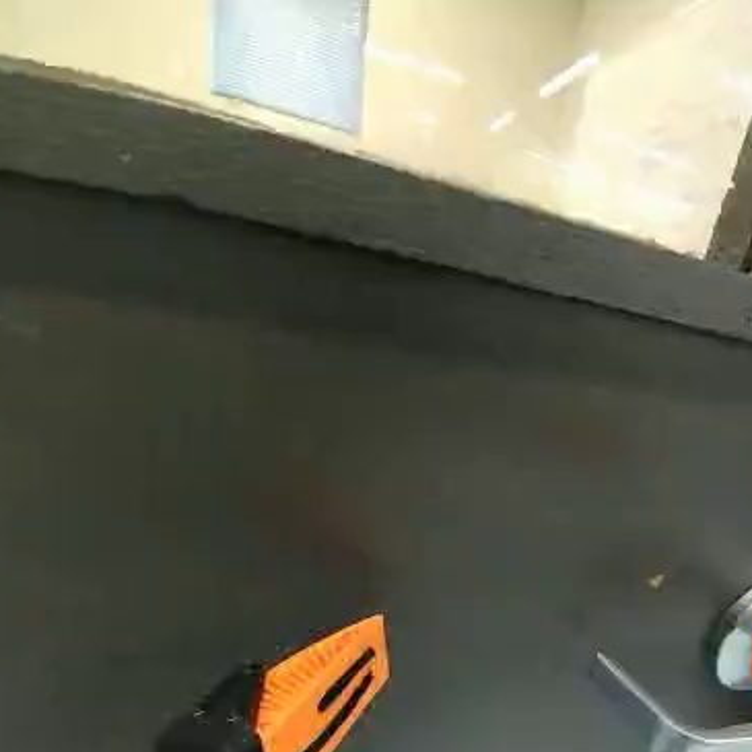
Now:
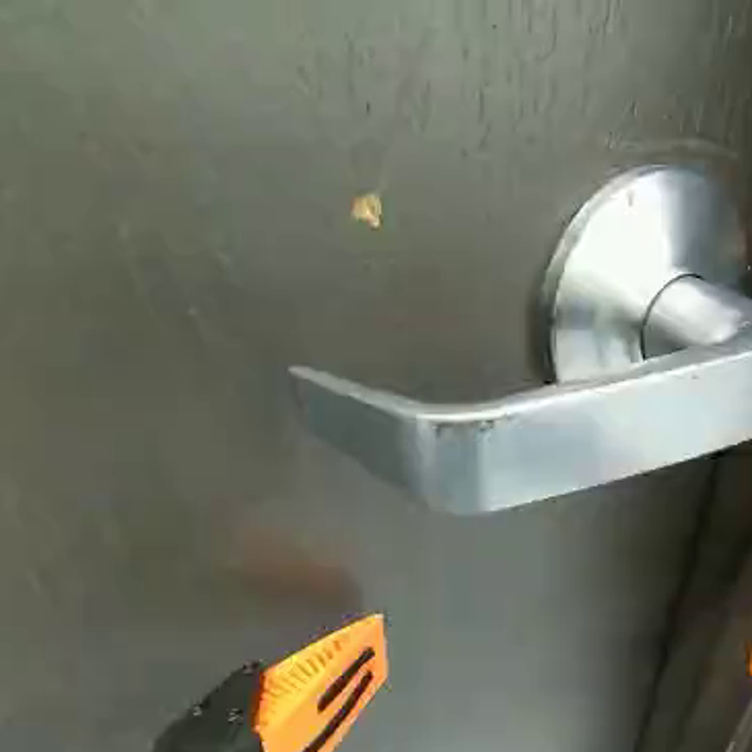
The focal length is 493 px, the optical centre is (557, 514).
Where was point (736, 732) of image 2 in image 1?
out of view
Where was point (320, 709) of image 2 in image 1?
on the gripper
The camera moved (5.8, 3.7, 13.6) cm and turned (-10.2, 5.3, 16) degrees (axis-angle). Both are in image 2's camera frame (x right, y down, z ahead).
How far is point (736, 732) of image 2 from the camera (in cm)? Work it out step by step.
Match in image 1: out of view, so can't triangulate
Estimated depth ≈ 28.9 cm
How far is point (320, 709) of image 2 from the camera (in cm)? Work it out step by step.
Match in image 1: it moves with the camera, so can't triangulate
Estimated depth ≈ 14.3 cm
